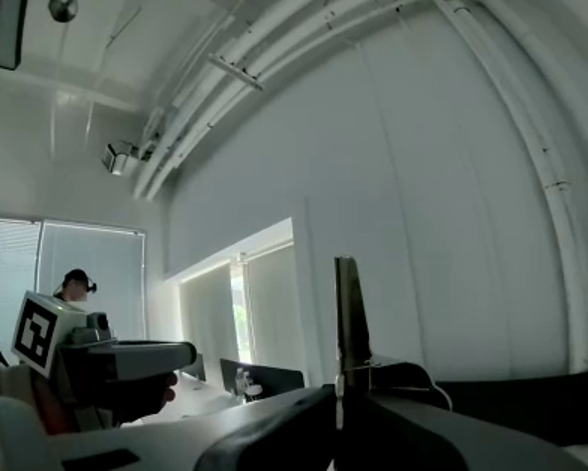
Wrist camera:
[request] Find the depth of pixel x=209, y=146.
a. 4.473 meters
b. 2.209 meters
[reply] b
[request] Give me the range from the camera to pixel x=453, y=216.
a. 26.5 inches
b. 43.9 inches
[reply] a
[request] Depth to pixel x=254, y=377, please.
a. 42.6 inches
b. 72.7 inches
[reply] a
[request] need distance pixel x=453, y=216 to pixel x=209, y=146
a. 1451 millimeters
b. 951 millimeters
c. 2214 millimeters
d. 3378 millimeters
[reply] c
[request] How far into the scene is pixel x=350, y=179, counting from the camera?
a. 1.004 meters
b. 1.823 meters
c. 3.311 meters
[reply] a
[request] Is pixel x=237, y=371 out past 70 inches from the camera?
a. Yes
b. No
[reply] b
